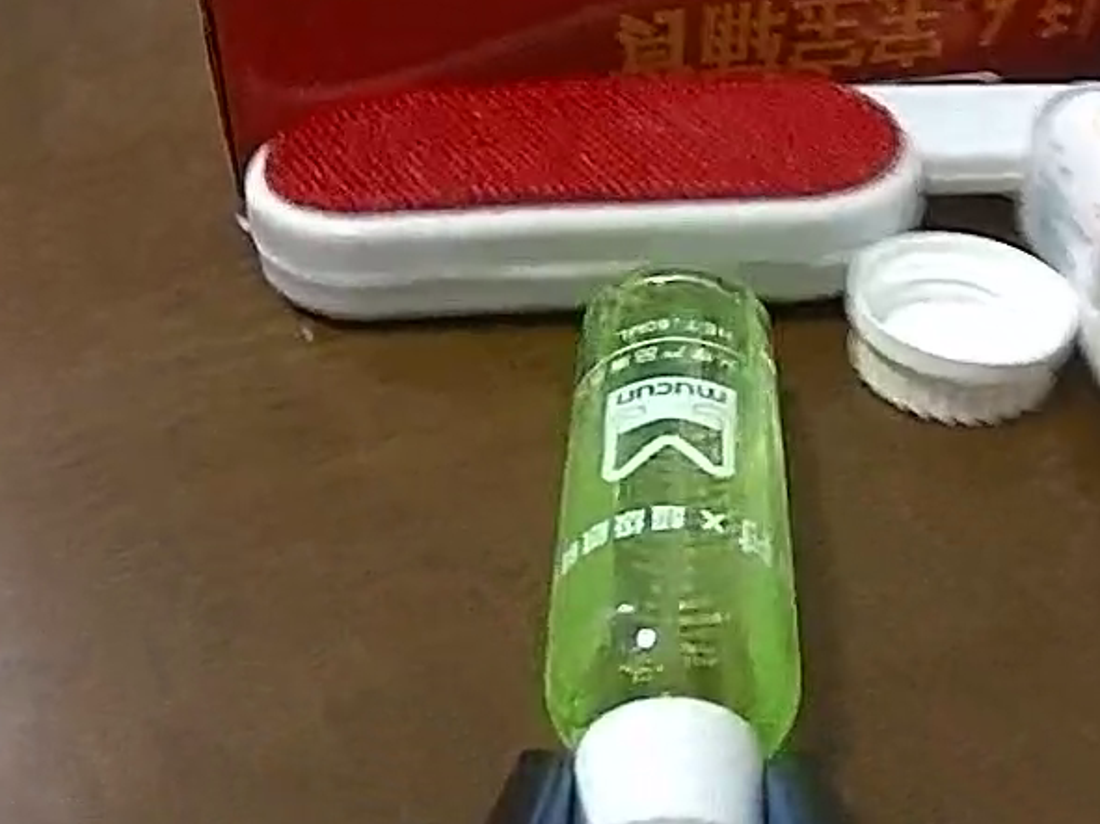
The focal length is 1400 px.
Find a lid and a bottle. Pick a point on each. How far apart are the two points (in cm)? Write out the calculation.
Lid: at (961, 354), depth ≈ 23.7 cm
Bottle: at (674, 540), depth ≈ 16.1 cm
Gap in the image plane ≈ 5.6 cm
Depth gap = 23.7 − 16.1 = 7.6 cm
Straight-line distance = √(gap in the image plane² + depth gap²) = √(5.6² + 7.6²) = 9.4 cm
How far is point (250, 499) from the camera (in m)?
0.225
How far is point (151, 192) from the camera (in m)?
0.307
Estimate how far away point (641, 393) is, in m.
0.188
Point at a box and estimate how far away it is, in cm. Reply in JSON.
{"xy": [790, 17], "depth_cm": 31.2}
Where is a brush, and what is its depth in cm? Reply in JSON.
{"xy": [577, 192], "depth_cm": 24.9}
